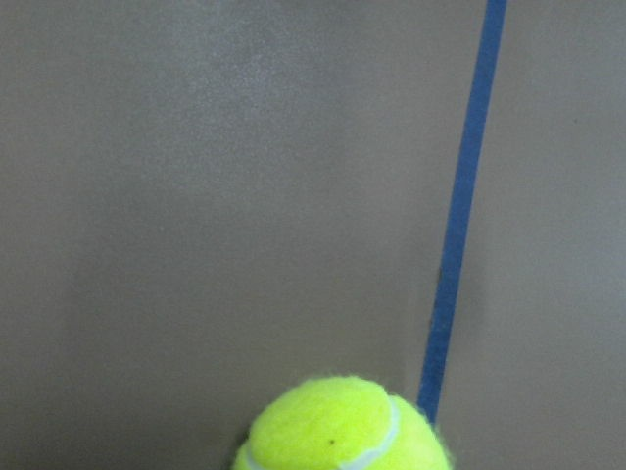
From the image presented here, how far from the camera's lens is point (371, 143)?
0.608ft

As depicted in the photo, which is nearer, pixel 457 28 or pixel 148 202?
pixel 148 202

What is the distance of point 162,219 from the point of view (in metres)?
0.163

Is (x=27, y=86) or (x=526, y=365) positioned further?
(x=526, y=365)

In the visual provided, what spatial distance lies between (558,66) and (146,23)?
0.182 m

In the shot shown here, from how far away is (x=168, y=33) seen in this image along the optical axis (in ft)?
0.547

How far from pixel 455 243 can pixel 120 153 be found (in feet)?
0.445

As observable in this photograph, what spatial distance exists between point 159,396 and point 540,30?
0.226 metres

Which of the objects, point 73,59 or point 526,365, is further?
point 526,365

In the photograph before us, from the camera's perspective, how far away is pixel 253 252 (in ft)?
0.559

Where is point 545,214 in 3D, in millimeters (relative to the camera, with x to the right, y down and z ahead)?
(105, -9, 205)

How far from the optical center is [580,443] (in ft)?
0.662

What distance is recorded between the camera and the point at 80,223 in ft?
0.511

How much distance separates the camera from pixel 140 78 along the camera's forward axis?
0.163m

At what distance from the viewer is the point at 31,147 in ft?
0.502

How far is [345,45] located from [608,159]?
13.8 centimetres

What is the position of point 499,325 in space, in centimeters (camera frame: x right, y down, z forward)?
(8.0, 3.9, 19.4)

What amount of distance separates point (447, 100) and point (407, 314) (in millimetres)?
93

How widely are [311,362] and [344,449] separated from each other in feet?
0.179

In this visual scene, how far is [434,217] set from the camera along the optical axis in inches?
7.50

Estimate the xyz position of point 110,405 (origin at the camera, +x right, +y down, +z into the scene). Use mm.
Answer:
(-69, 58, 155)

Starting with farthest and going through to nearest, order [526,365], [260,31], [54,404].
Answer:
[526,365] > [260,31] > [54,404]

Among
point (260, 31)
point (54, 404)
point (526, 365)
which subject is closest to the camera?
point (54, 404)
